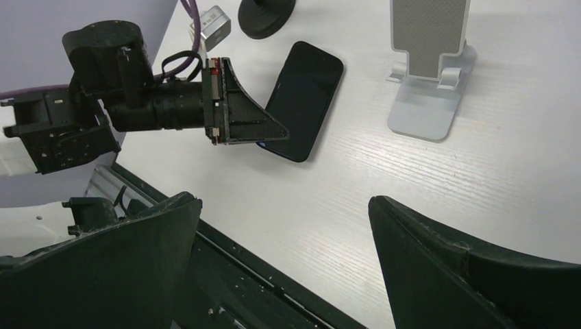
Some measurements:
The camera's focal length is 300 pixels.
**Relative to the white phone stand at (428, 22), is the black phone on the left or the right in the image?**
left

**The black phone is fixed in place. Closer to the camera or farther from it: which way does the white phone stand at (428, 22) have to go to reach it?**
farther

